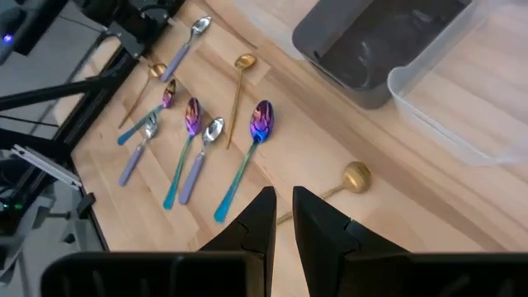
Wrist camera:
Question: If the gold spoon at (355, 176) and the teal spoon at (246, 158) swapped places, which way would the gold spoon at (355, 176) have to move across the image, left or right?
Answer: left

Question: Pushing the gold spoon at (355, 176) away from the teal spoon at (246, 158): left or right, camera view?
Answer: right

